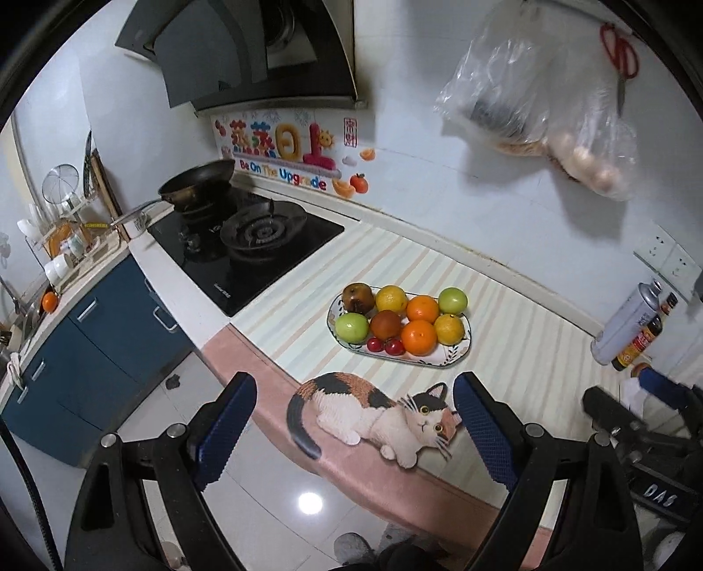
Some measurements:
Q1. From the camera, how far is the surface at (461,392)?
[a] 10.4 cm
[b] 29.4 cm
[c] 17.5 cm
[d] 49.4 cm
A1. [a] 10.4 cm

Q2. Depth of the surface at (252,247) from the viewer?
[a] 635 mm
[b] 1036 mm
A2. [a] 635 mm

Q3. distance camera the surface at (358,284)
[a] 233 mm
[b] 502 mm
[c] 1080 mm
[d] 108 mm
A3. [b] 502 mm

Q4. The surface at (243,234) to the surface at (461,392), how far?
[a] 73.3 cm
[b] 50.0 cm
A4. [a] 73.3 cm

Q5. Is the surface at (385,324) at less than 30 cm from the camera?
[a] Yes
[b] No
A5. [b] No

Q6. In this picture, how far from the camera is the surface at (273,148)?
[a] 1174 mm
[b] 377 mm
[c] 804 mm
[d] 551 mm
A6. [c] 804 mm

